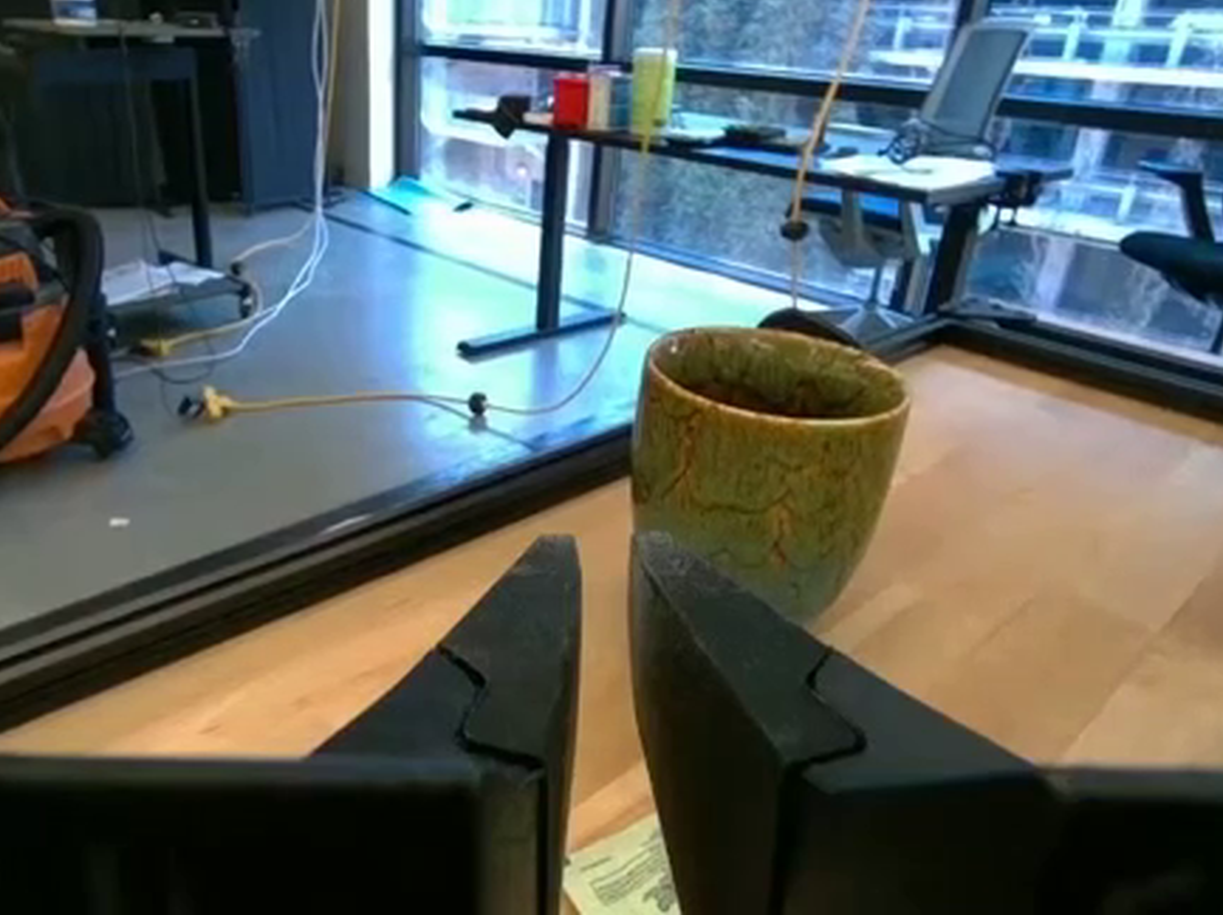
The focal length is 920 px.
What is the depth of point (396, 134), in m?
5.42
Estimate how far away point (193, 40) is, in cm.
311.5
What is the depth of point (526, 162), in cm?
493.5
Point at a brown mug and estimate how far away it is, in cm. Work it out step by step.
Pixel: (769, 464)
Edges: (632, 429), (882, 500)
Size in the image = sqrt((882 - 632)**2 + (500 - 429)**2) = 260 px
Actual size ~ 9.5 cm
Depth = focal length * actual size / size in the image = 920 * 9.5 / 260 = 33.6 cm
